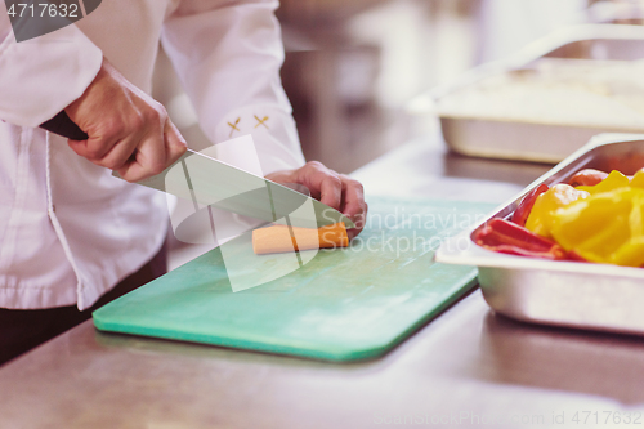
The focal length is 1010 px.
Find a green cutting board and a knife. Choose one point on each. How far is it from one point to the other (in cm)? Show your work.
Green cutting board: pixel (314, 290), depth ~ 94.8 cm
Knife: pixel (224, 186), depth ~ 100.7 cm
Difference in the image plane ~ 13.5 cm
Depth difference = 100.7 - 94.8 = 5.9 cm
Distance = sqrt(difference in the image plane**2 + depth difference**2) = sqrt(13.5**2 + 5.9**2) = 14.7 cm
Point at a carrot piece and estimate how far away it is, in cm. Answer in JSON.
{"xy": [298, 238], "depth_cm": 105.1}
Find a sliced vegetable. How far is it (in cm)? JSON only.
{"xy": [515, 241], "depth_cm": 85.4}
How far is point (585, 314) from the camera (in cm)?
81.5
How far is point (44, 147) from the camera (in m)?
1.07
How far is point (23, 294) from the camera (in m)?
1.07
